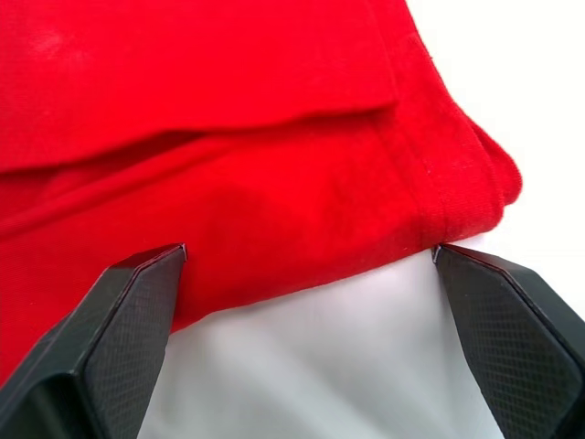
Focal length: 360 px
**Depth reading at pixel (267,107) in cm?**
10.2 centimeters

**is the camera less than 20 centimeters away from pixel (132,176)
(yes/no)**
yes

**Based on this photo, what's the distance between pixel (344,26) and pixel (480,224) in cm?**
6.9 centimeters

